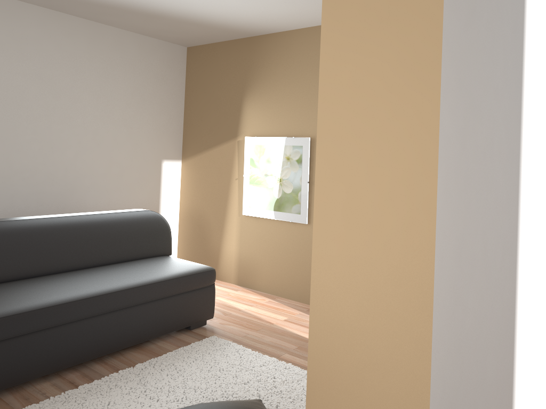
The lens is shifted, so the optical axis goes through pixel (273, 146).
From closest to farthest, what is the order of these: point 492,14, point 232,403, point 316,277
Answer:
point 316,277 → point 492,14 → point 232,403

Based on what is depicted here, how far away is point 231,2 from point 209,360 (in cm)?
272

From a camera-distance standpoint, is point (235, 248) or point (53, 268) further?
point (235, 248)

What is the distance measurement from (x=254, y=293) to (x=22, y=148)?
253cm

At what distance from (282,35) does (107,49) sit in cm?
177

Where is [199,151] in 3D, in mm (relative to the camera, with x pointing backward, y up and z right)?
(-5375, -57, -846)

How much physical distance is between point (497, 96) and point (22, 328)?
8.59ft

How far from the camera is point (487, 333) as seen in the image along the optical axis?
3.63ft

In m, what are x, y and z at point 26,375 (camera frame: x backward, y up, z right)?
(-2.60, -1.27, -1.36)

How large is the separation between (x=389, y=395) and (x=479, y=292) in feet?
1.12

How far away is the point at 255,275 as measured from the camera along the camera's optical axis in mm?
4785

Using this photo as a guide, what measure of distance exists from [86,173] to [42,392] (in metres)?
2.35

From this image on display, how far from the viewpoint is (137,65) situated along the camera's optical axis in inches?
199

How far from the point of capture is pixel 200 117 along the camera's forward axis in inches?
212

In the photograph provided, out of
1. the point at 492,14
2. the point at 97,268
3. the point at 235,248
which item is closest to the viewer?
the point at 492,14

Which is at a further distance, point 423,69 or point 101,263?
point 101,263

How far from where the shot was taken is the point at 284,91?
465 centimetres

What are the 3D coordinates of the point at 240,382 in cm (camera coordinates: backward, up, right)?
(-275, -138, -19)

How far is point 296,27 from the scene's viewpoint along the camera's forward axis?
4558mm

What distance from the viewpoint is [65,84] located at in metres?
4.41

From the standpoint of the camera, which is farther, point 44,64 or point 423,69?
point 44,64

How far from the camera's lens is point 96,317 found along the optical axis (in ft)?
9.63

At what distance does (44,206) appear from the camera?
14.1 feet
